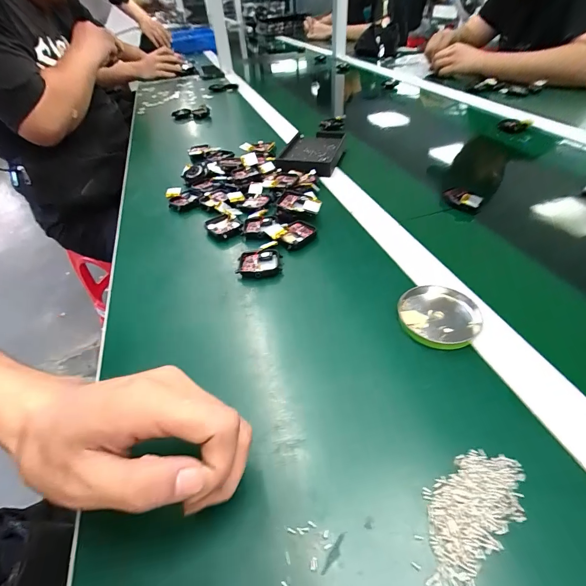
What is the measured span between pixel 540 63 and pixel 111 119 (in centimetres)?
101.9

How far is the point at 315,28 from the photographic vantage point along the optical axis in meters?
1.71

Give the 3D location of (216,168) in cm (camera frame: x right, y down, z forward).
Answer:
(-12.2, -19.8, 52.0)

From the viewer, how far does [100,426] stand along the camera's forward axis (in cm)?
14.6

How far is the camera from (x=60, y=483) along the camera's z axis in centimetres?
14.2

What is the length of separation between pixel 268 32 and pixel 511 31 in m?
1.20

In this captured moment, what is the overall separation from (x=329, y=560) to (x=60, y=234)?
3.330ft

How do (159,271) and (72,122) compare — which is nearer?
(159,271)

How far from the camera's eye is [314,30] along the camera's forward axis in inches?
67.53

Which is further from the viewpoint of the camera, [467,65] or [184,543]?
[467,65]

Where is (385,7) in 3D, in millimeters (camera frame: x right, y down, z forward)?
(453, -1398, 1594)

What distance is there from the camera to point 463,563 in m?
0.17

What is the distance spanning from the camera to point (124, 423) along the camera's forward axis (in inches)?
5.75

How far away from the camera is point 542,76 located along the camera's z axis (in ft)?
2.48

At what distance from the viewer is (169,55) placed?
109.5cm

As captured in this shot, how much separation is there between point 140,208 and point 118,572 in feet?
1.43

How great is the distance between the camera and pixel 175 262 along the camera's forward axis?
362 mm

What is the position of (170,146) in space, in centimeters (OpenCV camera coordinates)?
(-30.4, -36.4, 81.2)

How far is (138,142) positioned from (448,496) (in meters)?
0.99

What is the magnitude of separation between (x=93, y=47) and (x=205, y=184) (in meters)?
0.58

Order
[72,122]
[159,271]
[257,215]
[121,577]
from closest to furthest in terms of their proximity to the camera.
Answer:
1. [121,577]
2. [159,271]
3. [257,215]
4. [72,122]

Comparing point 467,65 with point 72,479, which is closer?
point 72,479

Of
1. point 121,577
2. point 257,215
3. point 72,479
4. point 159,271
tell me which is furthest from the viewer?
point 257,215
